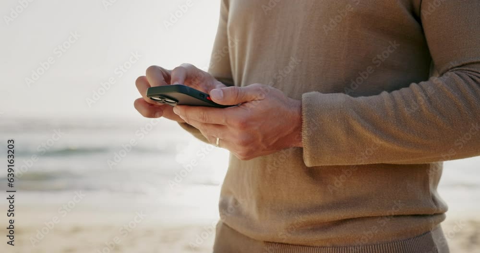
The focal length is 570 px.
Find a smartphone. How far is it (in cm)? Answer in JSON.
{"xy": [181, 96], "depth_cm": 71.9}
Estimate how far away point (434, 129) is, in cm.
70.4
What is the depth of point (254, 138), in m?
0.733
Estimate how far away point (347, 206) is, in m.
0.762
